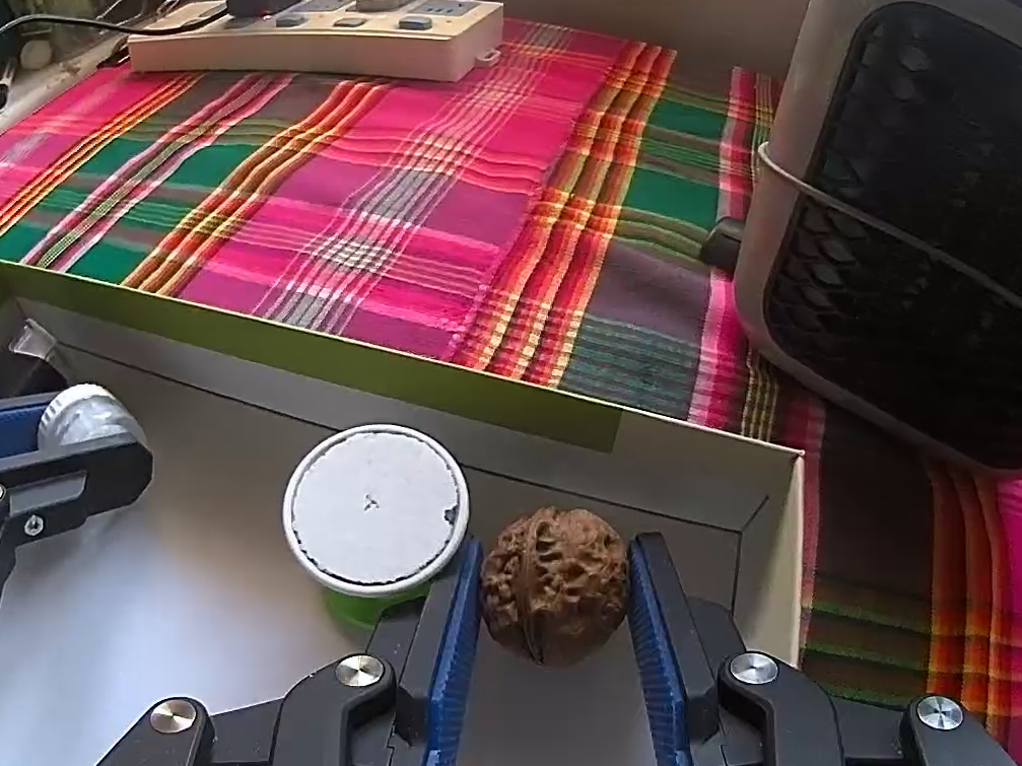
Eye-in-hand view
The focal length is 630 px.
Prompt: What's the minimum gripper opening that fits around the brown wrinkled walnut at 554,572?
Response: 25 mm or so.

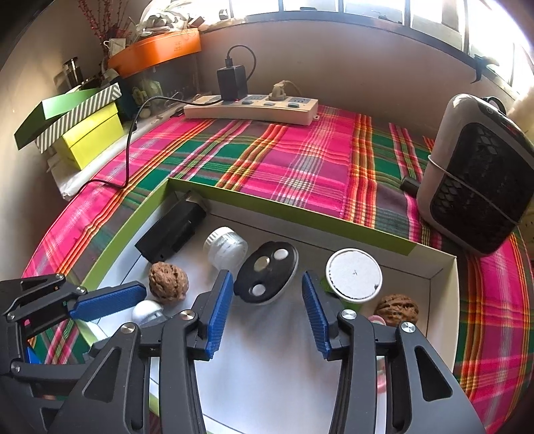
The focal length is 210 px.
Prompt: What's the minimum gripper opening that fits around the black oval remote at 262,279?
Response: 45 mm or so.

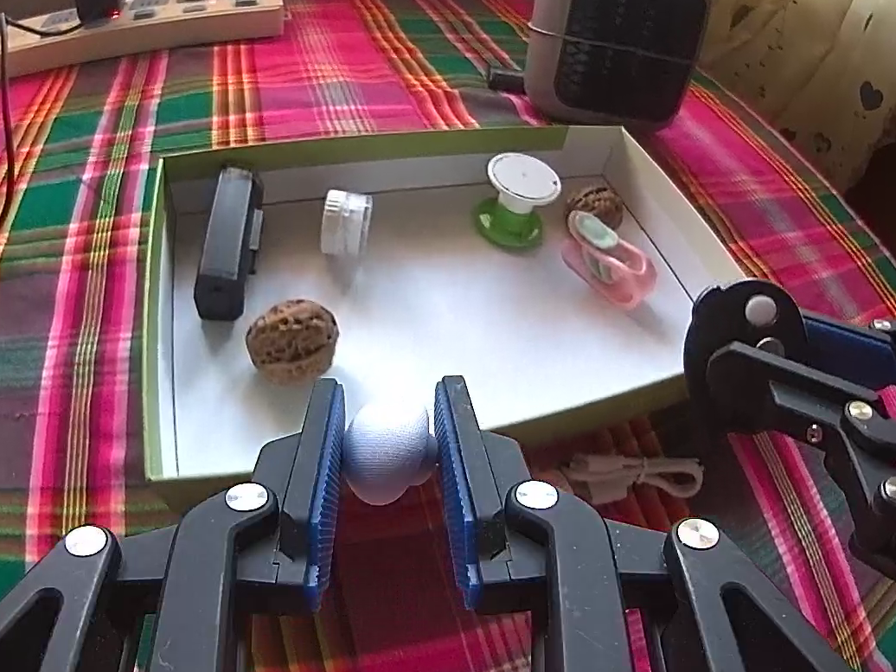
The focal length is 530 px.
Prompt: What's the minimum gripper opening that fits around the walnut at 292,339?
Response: 31 mm or so.

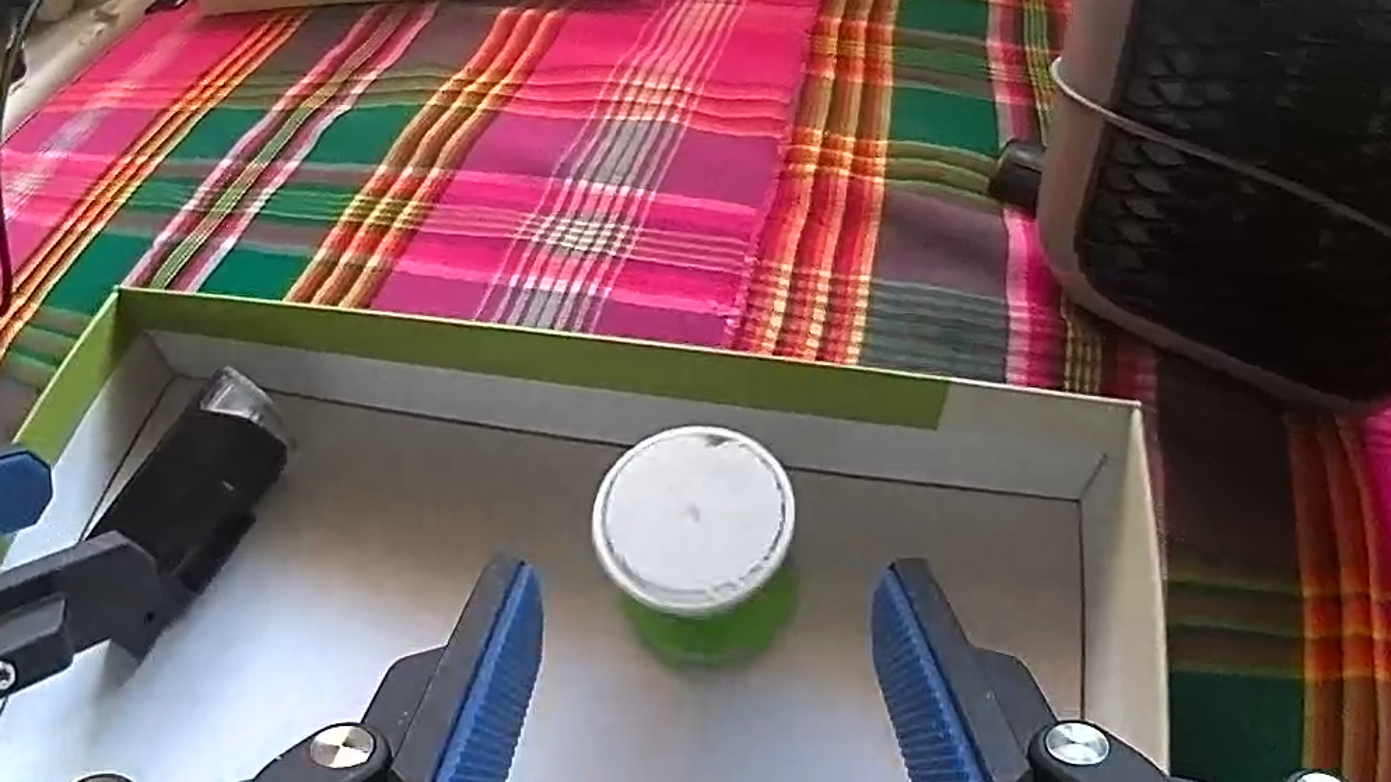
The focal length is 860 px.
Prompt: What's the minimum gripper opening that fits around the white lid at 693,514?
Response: 33 mm or so.

